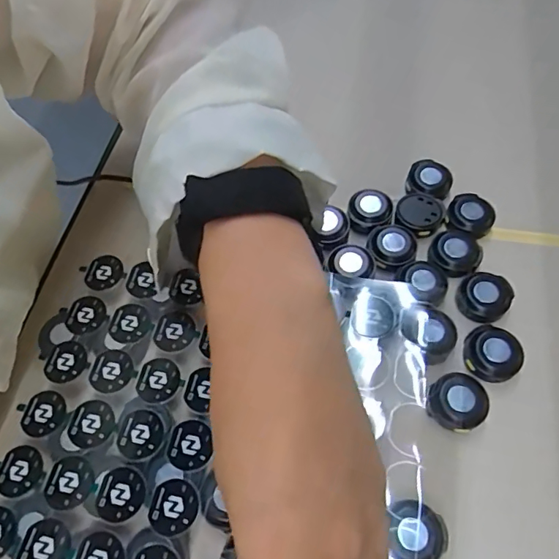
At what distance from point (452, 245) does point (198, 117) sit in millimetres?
169

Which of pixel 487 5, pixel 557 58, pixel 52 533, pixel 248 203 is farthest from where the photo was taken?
pixel 557 58

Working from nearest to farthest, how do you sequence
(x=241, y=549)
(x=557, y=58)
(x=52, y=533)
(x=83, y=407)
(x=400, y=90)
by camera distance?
(x=241, y=549) → (x=52, y=533) → (x=83, y=407) → (x=557, y=58) → (x=400, y=90)

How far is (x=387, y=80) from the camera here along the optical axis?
0.606 m

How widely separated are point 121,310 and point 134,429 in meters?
0.070

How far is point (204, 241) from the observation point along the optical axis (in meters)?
0.193

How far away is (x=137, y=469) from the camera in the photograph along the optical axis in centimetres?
23.8

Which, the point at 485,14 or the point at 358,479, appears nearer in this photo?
the point at 358,479

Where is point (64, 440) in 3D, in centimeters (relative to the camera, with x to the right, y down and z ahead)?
(-11.1, 8.3, 24.6)

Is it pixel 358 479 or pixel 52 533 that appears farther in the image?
pixel 52 533

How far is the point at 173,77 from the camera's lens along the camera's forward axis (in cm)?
22.6

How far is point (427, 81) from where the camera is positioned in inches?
23.90

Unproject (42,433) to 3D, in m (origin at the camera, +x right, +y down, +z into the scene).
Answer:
(-0.124, 0.080, 0.248)

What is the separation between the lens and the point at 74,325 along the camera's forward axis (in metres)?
0.276

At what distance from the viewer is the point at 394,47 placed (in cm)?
53.6

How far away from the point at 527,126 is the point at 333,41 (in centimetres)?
30.5

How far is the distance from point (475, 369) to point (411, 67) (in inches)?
17.46

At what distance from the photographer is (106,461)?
0.789 ft

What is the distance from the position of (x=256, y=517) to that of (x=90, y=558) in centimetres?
10.9

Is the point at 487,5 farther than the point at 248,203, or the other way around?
the point at 487,5

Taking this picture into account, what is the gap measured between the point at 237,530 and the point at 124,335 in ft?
0.467

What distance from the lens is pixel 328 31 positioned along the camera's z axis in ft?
1.779

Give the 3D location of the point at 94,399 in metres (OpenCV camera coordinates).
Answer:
(-0.100, 0.065, 0.255)
